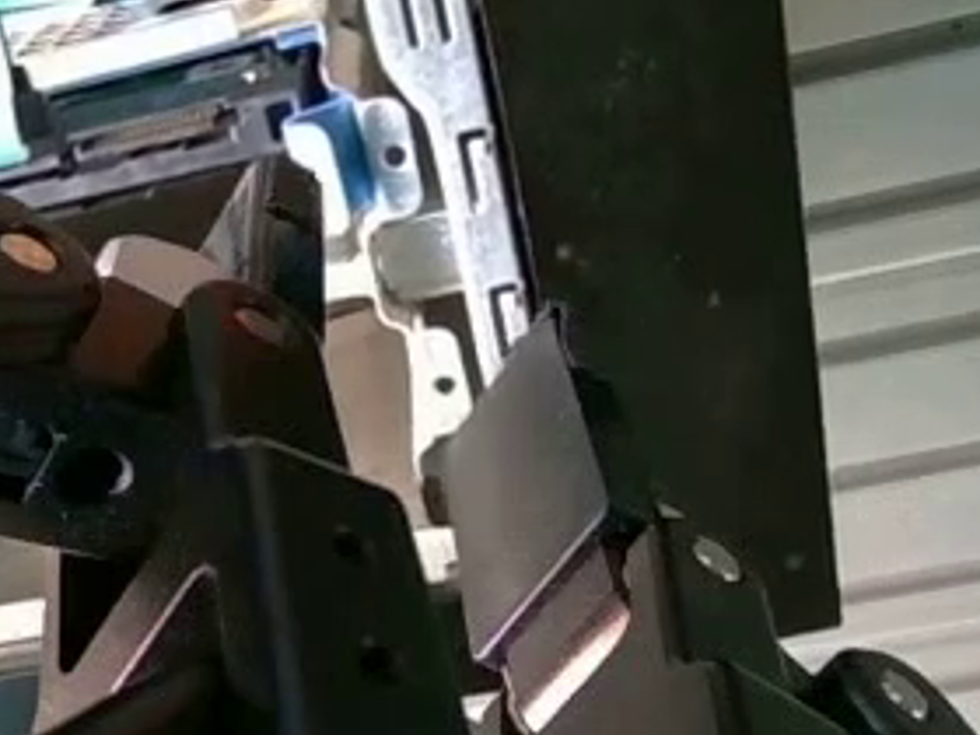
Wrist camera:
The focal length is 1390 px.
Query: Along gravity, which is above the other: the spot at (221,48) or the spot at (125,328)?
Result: the spot at (125,328)
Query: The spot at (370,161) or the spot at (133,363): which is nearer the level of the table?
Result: the spot at (370,161)
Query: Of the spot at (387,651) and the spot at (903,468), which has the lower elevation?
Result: the spot at (903,468)
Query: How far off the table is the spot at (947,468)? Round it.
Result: 0 centimeters
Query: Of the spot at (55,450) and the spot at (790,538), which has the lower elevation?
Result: the spot at (790,538)
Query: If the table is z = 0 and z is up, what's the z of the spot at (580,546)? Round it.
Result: 23 centimeters
